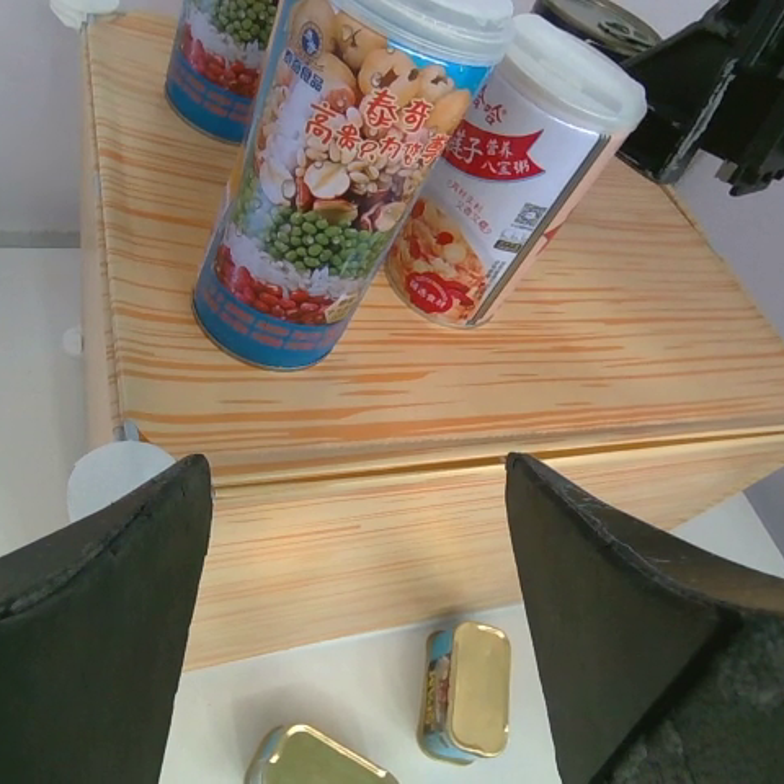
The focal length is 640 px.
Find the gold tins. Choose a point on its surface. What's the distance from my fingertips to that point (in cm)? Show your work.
Where the fingertips would meet: at (356, 472), depth ≈ 14.9 cm
Gold tins: at (466, 691), depth ≈ 48.1 cm
Forward = object depth - fingertip depth = 48.1 - 14.9 = 33.2 cm
Right of the fingertips ≈ 7.9 cm
Down from the fingertips ≈ 20.9 cm
Straight-line distance = √(forward² + right² + down²) = √(33.2² + 7.9² + 20.9²) = 40.0 cm
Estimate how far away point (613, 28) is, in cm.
33.9
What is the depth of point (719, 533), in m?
0.736
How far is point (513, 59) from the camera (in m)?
0.228
